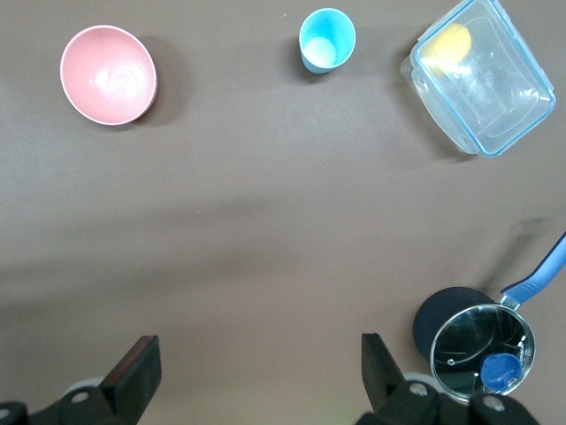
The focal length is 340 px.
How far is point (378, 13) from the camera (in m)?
0.530
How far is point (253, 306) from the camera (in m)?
0.610
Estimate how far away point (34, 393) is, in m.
0.628
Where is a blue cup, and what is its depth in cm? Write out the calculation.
Location: (327, 35)
Endpoints: (300, 45), (355, 34)
Size in pixels = sqrt((355 - 300)**2 + (45 - 34)**2) = 56 px
Actual size ~ 8.6 cm
Distance from the camera = focal length * actual size / size in pixels = 340 * 8.6 / 56 = 52.2 cm
